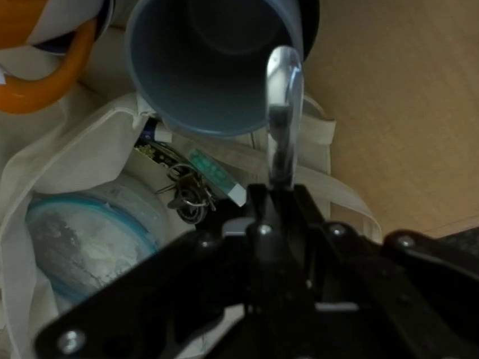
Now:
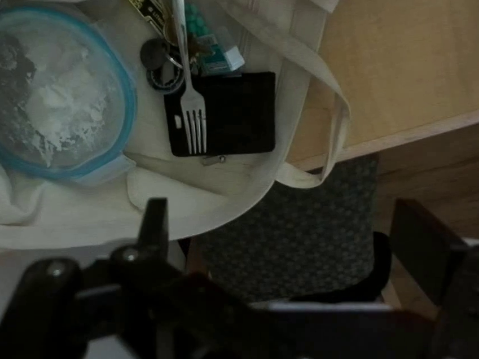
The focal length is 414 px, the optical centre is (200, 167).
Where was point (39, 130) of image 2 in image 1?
[93, 274]
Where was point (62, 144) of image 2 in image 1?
[112, 280]
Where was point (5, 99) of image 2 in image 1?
[60, 256]
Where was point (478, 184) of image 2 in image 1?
out of view
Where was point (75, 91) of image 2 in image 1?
[110, 246]
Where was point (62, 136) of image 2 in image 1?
[111, 276]
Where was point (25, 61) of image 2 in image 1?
[66, 230]
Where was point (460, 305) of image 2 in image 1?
on the gripper
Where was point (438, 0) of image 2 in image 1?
[458, 100]
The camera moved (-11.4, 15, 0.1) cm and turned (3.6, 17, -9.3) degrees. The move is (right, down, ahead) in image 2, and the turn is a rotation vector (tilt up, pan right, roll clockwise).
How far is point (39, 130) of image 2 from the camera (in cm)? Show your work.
Same point in image 1: (93, 274)
Lens distortion: small
Corrected for the turn = (93, 274) rotated by (-3.6, -17, 9.3) degrees = (-79, 287)
Disparity in y = 287 - 130 = 157 px
Pixels from centre = 287 - 167 = 120 px
Depth = (focal length · move down - pixels from centre · move ahead) / disparity = (414 · 15 - 120 · 0.1) / 157 = (6210 - 12) / 157 = 6198 / 157 = 39.5 cm
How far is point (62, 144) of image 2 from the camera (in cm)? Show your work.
Same point in image 1: (112, 280)
Lens distortion: small
Corrected for the turn = (112, 280) rotated by (-3.6, -17, 9.3) degrees = (-56, 296)
Disparity in y = 296 - 144 = 152 px
Pixels from centre = 296 - 167 = 129 px
Depth = (focal length · move down - pixels from centre · move ahead) / disparity = (414 · 15 - 129 · 0.1) / 152 = (6210 - 12.9) / 152 = 6197.1 / 152 = 40.8 cm
